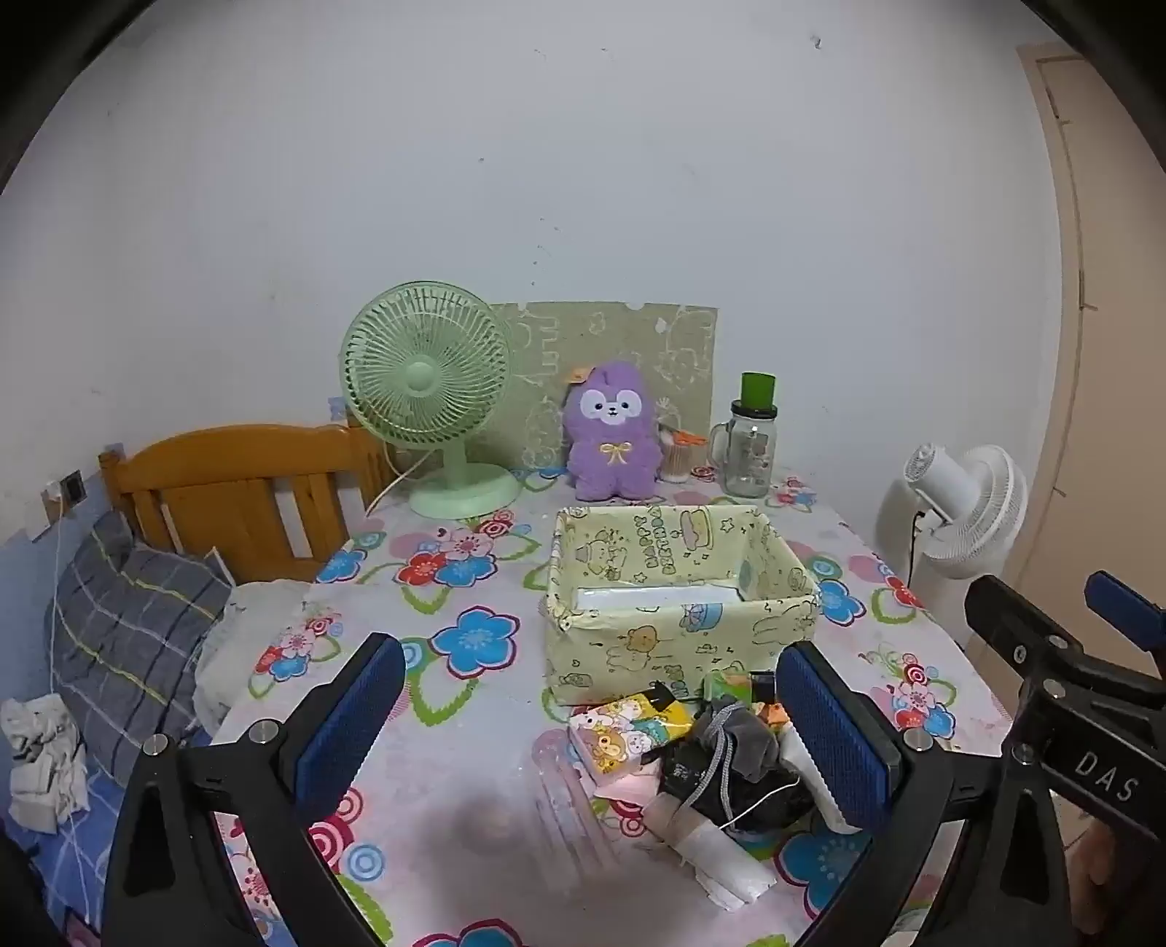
Operator: For horizontal centring in the photo, must the wooden bedhead travel left or right? Format: JSON
Robot: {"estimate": "right"}
Operator: To end up at the wooden bedhead, does the yellow-green paper-covered box at 605,653 have to move farther from the camera or closer to it? Format: JSON
Robot: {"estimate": "farther"}
Operator: In this image, would the purple plush be right or left of the wooden bedhead? Format: JSON
Robot: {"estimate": "right"}
Operator: The green lid stays where it is. Does the wooden bedhead need to be moved left or right to reach it? Format: JSON
Robot: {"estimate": "right"}
Operator: Would a person carrying the yellow-green paper-covered box at 605,653 over to the wooden bedhead have to move it toward the right or the left side of the photo? Format: JSON
Robot: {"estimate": "left"}
Operator: Considering the gripper fingers open to 10 in, is the purple plush narrow enough to fit between them? Format: JSON
Robot: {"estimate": true}
Operator: In the image, is the green lid down or up with respect to the yellow-green paper-covered box at 605,653? Format: JSON
Robot: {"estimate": "up"}
Operator: Which is it for the purple plush to reach the yellow-green paper-covered box at 605,653: farther from the camera, or closer to it? Format: JSON
Robot: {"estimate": "closer"}
